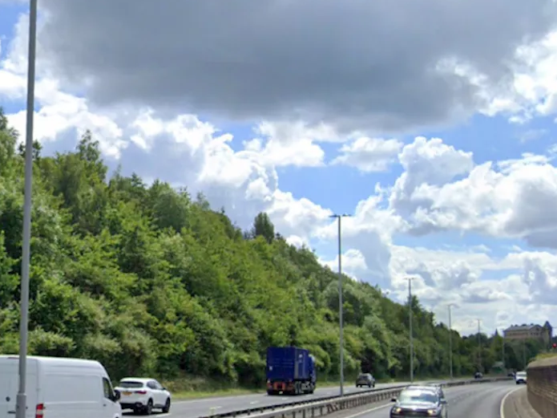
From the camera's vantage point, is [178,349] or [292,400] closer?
[292,400]

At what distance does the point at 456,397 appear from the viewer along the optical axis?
225ft

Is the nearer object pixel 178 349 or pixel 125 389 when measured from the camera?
pixel 125 389

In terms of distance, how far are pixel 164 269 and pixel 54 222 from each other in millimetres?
21633

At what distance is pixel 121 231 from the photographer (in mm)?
73340

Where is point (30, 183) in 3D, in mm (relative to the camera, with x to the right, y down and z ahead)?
(-4875, -504, 16416)

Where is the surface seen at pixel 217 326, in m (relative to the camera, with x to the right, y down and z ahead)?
(-5.35, 10.38, 72.77)

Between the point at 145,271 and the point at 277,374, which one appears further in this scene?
the point at 145,271

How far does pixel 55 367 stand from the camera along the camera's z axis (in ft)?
68.7

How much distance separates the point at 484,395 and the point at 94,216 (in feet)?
130

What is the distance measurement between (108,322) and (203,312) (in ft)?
59.3

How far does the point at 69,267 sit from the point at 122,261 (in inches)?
545

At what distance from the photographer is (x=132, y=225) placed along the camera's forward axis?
241 feet

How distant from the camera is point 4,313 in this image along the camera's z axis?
1835 inches

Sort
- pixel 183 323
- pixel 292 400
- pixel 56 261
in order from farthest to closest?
pixel 183 323 > pixel 56 261 > pixel 292 400

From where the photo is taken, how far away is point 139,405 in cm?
3675

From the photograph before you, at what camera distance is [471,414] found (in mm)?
43720

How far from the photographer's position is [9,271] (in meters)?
50.3

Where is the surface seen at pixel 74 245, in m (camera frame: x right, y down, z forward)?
(-15.19, 2.75, 61.84)

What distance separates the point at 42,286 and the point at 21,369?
36083 mm

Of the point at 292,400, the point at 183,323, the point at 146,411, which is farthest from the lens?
the point at 183,323

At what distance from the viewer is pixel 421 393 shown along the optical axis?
95.8 feet

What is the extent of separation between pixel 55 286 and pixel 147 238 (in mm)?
24279
